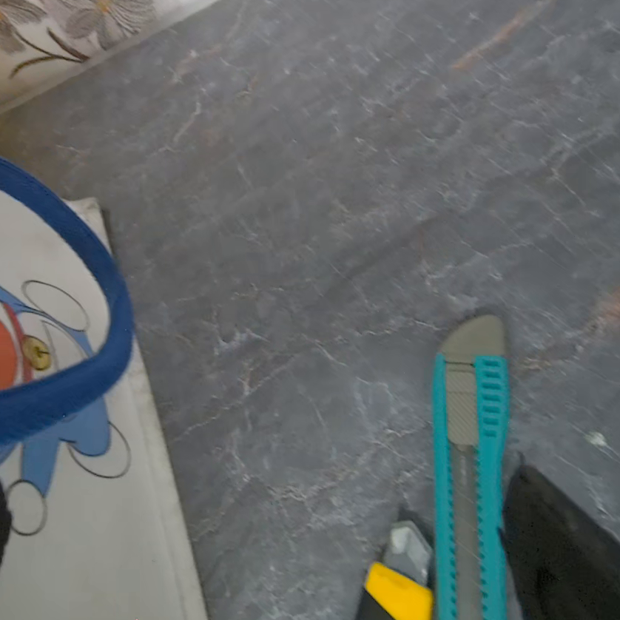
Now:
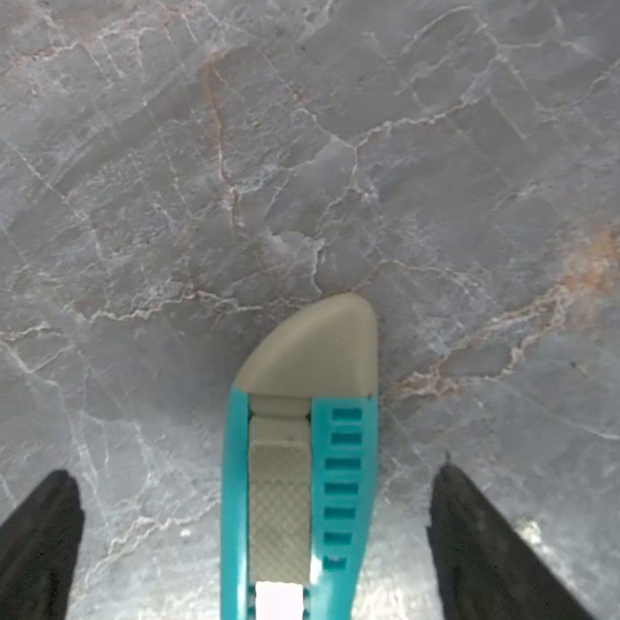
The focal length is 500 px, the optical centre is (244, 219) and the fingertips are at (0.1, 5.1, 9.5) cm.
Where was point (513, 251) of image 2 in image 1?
[572, 301]
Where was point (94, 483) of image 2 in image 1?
[363, 412]
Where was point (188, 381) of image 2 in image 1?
[411, 362]
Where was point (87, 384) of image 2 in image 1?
[360, 364]
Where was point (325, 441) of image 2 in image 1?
[481, 376]
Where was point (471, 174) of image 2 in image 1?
[546, 267]
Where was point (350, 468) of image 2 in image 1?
[495, 389]
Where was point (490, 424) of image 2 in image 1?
[570, 383]
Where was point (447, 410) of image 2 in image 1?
[547, 376]
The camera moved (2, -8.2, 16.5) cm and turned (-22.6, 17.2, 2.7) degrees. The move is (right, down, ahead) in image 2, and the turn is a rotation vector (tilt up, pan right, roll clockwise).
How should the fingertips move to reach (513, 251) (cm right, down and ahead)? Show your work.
Same point in image 1: (572, 301)
Lens distortion: small
Without the rotation = (572, 301) rotated by (22.6, -17.2, -2.7) degrees = (389, 91)
Parallax in y = 91 - 251 = -160 px
Pixels from centre = 91 - 219 = -128 px
Depth = (focal length · move down - pixels from centre · move ahead) / parallax = (500 · (-8.2) - (-128) · 16.5) / (-160) = (-4100 - (-2112)) / (-160) = -1988 / (-160) = 12.4 cm
Right of the camera = (x - centre x) · depth / focal length = (513 - 244) · 12.4 / 500 = 6.7 cm
Down from the camera = (y - centre y) · depth / focal length = (251 - 219) · 12.4 / 500 = 0.8 cm
Offset = (right, down, depth) - fingertips = (6.7, 0.8, 12.4) - (0.1, 5.1, 9.5) = (6.6, -4.3, 2.9) cm
If I closed now, would that point be between the fingertips? no
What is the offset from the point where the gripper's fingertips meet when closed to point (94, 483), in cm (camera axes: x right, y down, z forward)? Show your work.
Same point in image 1: (363, 412)
Lens distortion: small
Without the rotation = (363, 412) rotated by (22.6, -17.2, -2.7) degrees = (210, 201)
Parallax in y = 201 - 483 = -282 px
Pixels from centre = 201 - 219 = -18 px
Depth = (focal length · move down - pixels from centre · move ahead) / parallax = (500 · (-8.2) - (-18) · 16.5) / (-282) = (-4100 - (-297)) / (-282) = -3803 / (-282) = 13.5 cm
Right of the camera ≈ -4.1 cm
Down from the camera ≈ 6.7 cm
Offset = (right, down, depth) - fingertips = (-4.1, 6.7, 13.5) - (0.1, 5.1, 9.5) = (-4.2, 1.6, 4.0) cm
If I closed now, would that point be between the fingertips? no
